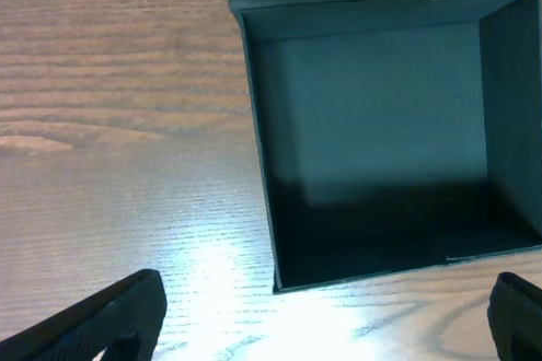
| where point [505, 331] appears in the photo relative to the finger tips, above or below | below |
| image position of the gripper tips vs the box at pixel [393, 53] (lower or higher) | lower |
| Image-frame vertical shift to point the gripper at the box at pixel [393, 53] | up |
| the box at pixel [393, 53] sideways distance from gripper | right 0.058 m |
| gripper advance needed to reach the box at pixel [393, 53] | 0.238 m |
